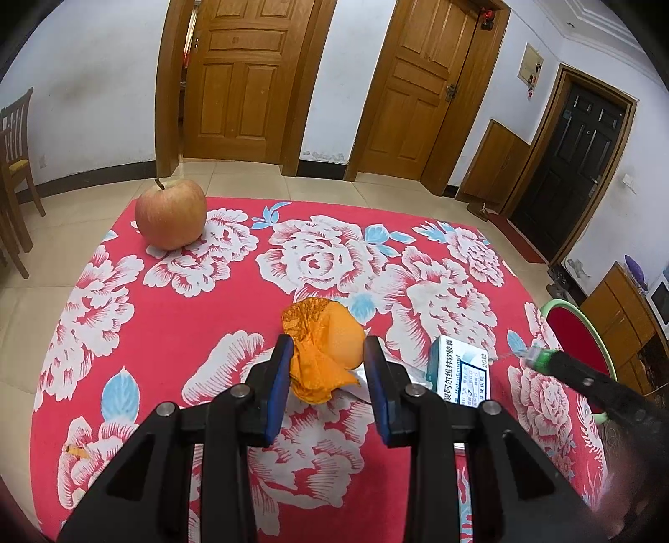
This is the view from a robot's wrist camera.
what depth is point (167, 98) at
about 40.2 in

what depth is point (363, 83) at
about 50.5 in

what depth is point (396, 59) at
about 52.5 in

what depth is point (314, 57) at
about 43.1 in

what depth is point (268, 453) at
about 4.6 in

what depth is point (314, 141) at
about 60.4 in

